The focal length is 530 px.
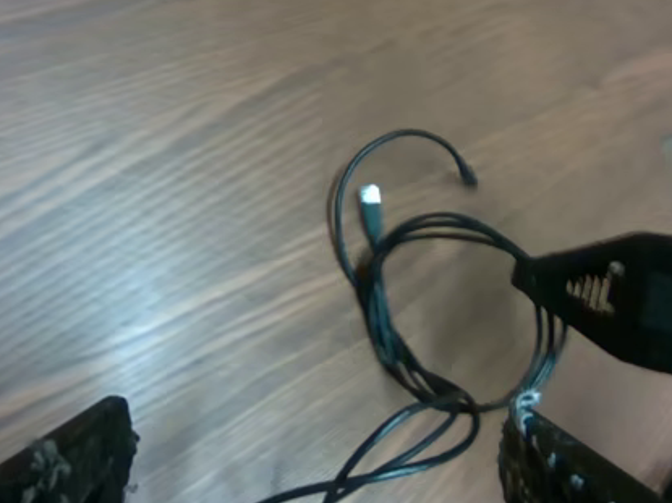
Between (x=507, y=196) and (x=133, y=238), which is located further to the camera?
(x=507, y=196)

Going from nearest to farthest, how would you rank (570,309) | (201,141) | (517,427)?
(517,427) < (570,309) < (201,141)

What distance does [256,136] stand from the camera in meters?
0.393

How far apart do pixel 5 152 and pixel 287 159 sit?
18.7cm

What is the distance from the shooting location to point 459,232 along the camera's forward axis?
0.459 m

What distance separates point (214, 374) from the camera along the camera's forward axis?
0.346 metres

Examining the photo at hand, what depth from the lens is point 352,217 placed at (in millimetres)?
416

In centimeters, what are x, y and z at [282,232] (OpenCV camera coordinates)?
(-4.0, -1.4, 38.7)

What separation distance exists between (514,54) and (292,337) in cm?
37.6

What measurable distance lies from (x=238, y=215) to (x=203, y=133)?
0.213ft

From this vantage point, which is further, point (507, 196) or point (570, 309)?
point (507, 196)

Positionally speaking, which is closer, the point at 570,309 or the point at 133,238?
the point at 570,309

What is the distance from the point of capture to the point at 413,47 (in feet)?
1.572

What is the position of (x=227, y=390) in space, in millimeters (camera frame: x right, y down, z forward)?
(-72, 92, 347)

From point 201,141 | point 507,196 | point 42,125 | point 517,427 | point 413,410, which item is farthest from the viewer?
point 507,196

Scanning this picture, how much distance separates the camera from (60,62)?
341 mm

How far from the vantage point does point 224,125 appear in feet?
1.256

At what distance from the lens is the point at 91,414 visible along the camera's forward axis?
0.271ft

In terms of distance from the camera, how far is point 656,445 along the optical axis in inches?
20.24

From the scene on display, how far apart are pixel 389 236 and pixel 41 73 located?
10.73 inches

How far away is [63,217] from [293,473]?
0.224m

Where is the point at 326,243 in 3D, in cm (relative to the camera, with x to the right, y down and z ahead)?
(-0.8, -0.6, 40.1)

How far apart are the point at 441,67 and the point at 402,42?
44 millimetres
